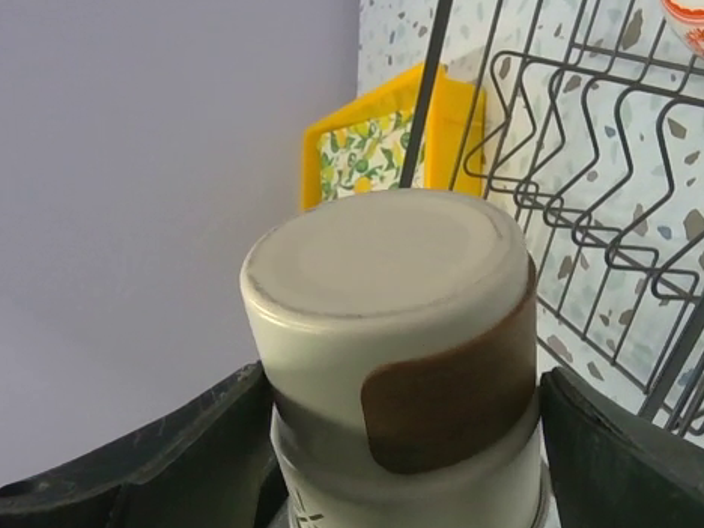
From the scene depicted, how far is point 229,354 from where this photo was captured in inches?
32.18

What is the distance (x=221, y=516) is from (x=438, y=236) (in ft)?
0.23

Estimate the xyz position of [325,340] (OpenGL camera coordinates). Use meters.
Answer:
(-0.005, -0.014, -0.107)

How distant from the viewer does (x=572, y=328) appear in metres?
0.41

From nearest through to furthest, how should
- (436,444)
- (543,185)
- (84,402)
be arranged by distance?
(436,444) → (543,185) → (84,402)

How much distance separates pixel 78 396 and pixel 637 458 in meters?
0.78

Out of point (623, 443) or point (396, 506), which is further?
point (396, 506)

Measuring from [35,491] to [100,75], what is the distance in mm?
765

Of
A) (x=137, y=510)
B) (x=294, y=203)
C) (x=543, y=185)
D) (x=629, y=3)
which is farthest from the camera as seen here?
(x=294, y=203)

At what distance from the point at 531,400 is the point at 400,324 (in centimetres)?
4.5

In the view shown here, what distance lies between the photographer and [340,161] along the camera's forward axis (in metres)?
0.75

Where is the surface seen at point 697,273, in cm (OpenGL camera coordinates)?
(19.8, -0.5, -32.0)

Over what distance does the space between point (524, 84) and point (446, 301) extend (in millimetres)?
421

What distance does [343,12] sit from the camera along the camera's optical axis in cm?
85.3

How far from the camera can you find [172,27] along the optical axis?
2.545ft

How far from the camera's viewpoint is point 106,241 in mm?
759

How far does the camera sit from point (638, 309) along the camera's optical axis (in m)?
0.36

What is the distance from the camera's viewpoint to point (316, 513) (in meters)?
0.13

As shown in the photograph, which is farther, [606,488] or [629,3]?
[629,3]

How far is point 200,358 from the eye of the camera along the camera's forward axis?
805 mm

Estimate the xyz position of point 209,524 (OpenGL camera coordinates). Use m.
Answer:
(-0.023, -0.042, -0.096)

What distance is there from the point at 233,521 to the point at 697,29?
0.28 meters

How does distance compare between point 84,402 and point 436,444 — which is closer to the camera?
point 436,444
